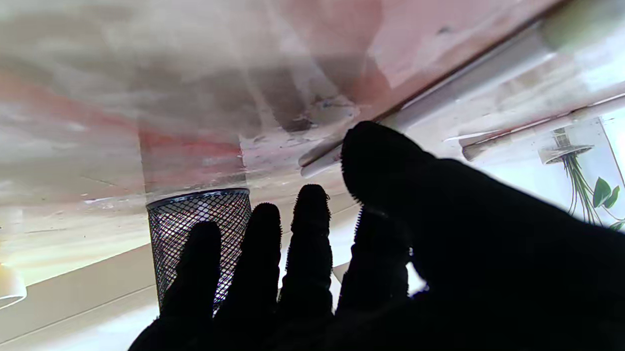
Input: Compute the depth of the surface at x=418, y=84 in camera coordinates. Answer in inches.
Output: Maybe 3.5 inches.
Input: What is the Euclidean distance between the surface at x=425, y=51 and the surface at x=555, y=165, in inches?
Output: Looks like 34.8 inches.
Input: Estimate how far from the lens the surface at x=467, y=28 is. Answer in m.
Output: Around 0.063 metres.
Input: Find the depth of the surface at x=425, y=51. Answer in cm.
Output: 6.9 centimetres or so.
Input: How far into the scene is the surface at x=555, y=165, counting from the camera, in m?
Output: 0.723 metres from the camera.
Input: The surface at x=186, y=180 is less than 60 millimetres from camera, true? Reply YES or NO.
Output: NO.
